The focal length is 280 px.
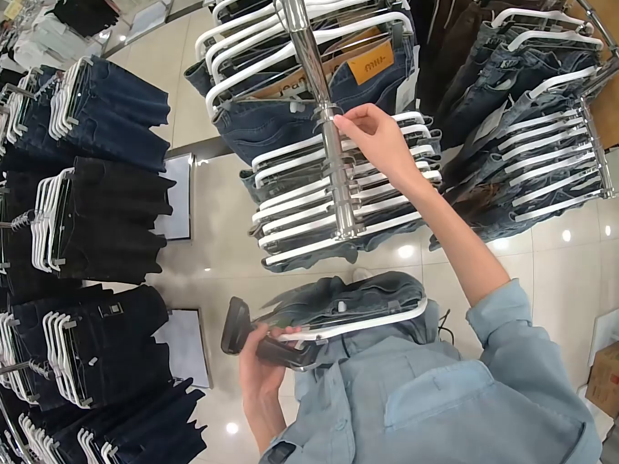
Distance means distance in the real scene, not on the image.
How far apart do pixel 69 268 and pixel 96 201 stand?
0.267 meters

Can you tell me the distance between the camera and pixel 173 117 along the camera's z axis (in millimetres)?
1805

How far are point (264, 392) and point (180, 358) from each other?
1.663 meters

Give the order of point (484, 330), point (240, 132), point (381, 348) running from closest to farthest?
1. point (484, 330)
2. point (381, 348)
3. point (240, 132)

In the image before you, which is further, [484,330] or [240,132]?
[240,132]

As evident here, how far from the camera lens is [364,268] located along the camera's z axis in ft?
5.180

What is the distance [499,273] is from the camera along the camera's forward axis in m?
0.331

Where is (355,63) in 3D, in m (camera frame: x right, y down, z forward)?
(0.076, -0.272, 0.388)

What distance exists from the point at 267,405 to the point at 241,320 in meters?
0.146

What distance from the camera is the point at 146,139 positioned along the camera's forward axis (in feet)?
3.526

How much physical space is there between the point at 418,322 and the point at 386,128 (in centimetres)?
35.2

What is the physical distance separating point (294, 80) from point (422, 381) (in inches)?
18.49

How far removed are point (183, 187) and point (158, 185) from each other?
0.630 metres

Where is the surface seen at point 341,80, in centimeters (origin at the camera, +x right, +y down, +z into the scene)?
(5.6, -25.8, 42.7)

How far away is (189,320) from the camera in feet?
5.585

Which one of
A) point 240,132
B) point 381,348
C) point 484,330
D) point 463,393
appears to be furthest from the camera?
point 240,132

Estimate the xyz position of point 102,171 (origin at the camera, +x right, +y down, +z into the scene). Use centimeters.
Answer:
(-74.2, -23.0, 79.2)

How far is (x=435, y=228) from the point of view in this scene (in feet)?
1.184

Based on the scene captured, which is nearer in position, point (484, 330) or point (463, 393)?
point (463, 393)

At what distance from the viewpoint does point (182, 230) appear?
176.9cm

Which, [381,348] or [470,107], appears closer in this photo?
[381,348]

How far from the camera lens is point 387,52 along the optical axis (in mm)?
383

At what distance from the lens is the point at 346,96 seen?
1.538 feet
